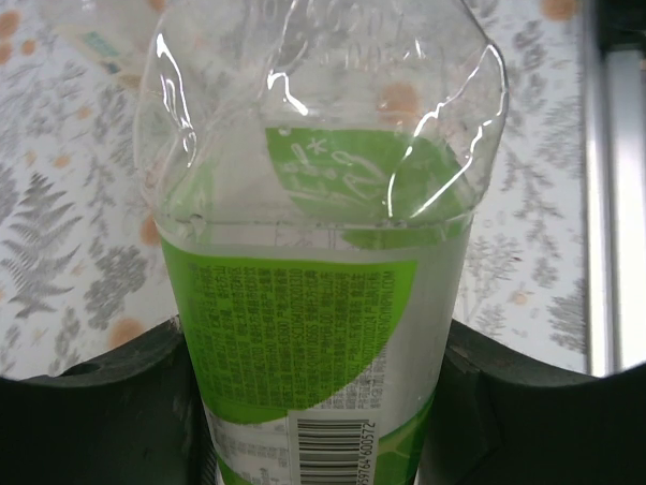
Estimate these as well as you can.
Q: If I'm looking through this camera, how far away is the spot at pixel column 571, row 222? Roughly is fine.
A: The spot at pixel column 571, row 222 sits about 325 mm away.
Q: Let me know the depth of the spot at pixel column 602, row 352. Roughly is fine.
A: It's 304 mm away.
Q: Now determine: the spot at pixel column 89, row 344 or the spot at pixel column 263, row 472, which is farther from the camera?
A: The spot at pixel column 89, row 344, it's more distant.
Q: In this picture, how far from the camera is the spot at pixel column 542, row 342? Roughly is fine.
A: Maybe 313 mm.
Q: Guess how far the spot at pixel column 412, row 298 is from the lens. Roughly is fine.
A: I'd estimate 69 mm.
Q: is the spot at pixel column 301, row 425 further away than 150 mm from cam
Answer yes or no.
A: no
Q: How far is the spot at pixel column 571, row 222 away from the spot at pixel column 89, row 344? Roughly is fine.
A: About 433 mm.
